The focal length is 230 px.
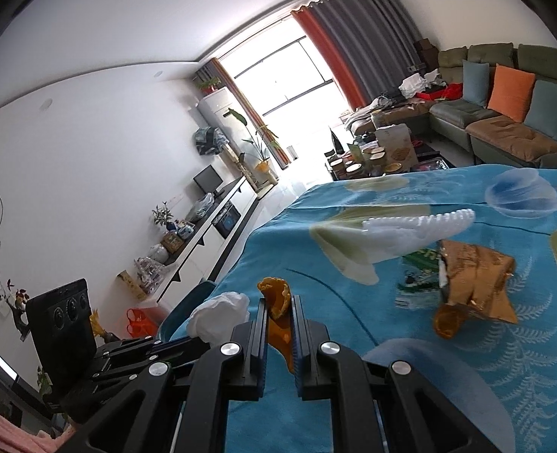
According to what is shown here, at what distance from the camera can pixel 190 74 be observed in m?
3.02

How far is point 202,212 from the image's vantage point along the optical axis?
7.755ft

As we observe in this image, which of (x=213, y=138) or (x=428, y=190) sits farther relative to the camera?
(x=213, y=138)

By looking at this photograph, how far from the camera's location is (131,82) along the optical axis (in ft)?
6.67

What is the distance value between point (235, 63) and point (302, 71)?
110.9 centimetres

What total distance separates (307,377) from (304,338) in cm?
2.0

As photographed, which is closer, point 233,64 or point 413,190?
point 413,190

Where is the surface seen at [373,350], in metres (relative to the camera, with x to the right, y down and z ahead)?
(0.075, 0.095, 0.151)

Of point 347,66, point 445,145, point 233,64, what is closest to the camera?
point 445,145

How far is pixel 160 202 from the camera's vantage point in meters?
2.12

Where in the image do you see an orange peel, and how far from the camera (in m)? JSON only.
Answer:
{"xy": [277, 319], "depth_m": 0.116}

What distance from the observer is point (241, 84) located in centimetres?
338.3

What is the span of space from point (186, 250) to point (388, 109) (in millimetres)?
2280

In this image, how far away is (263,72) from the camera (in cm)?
322.4

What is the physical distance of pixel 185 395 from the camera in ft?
0.20

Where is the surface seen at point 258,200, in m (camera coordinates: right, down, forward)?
(-0.267, -0.350, 3.095)

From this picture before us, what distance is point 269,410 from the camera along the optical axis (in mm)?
141

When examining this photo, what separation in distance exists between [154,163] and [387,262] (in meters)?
2.55
